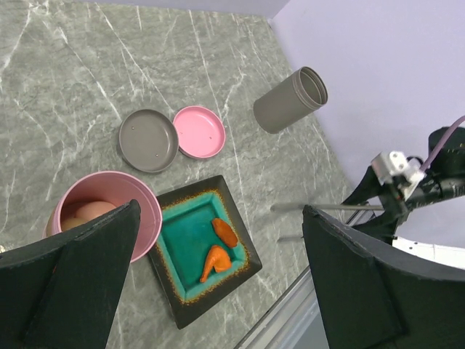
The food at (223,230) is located 401 millimetres from the end effector's fingertips.
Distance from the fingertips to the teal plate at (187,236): 375 millimetres.
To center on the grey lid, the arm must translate left.
